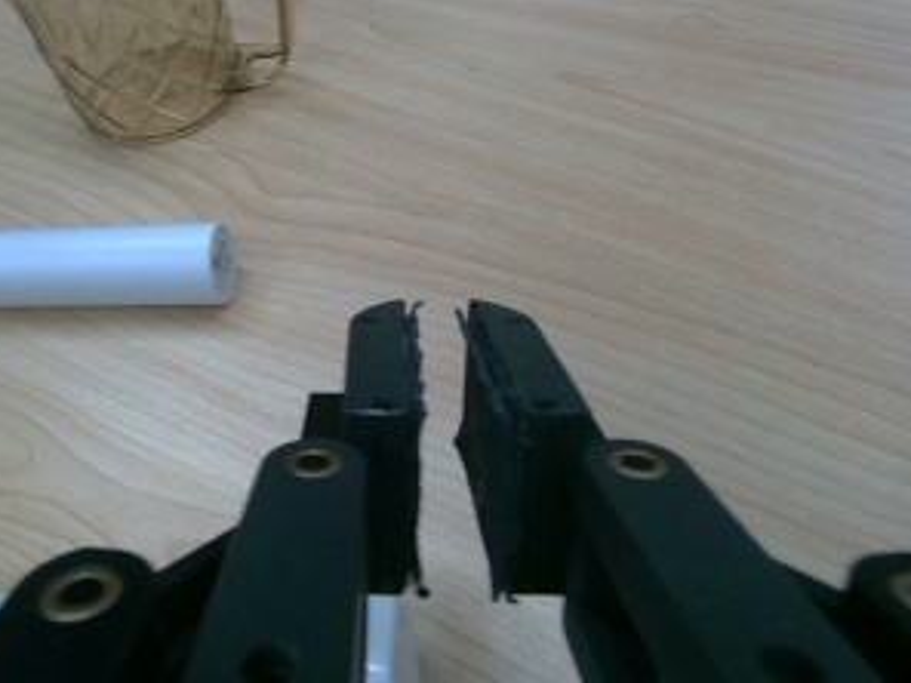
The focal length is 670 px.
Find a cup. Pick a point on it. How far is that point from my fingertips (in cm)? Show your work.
Where the fingertips would meet: at (433, 352), depth ≈ 11.2 cm
Cup: at (121, 4), depth ≈ 22.7 cm
Forward = object depth - fingertip depth = 22.7 - 11.2 = 11.5 cm
Right of the fingertips ≈ -9.7 cm
Down from the fingertips ≈ -11.2 cm
Total distance = √(forward² + right² + down²) = √(11.5² + (-9.7)² + (-11.2)²) = 18.8 cm
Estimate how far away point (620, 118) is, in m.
0.251
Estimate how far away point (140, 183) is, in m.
0.254
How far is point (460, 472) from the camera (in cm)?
17.5
